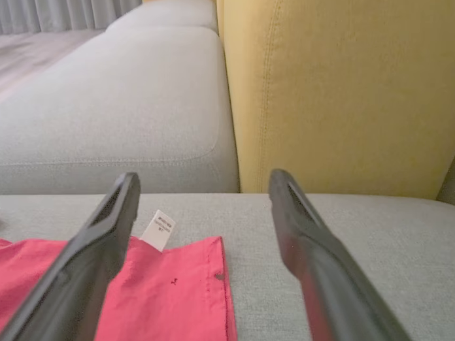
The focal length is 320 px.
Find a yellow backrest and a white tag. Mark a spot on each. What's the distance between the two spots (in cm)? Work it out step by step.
Yellow backrest: at (361, 16), depth ≈ 35.3 cm
White tag: at (155, 236), depth ≈ 29.3 cm
Difference in the image plane ≈ 31.7 cm
Depth difference = 35.3 - 29.3 = 6.0 cm
Distance = sqrt(difference in the image plane^2 + depth difference^2) = sqrt(31.7^2 + 6.0^2) = 32.3 cm
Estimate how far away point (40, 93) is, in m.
0.730
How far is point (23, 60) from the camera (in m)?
2.467
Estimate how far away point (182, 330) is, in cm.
23.0
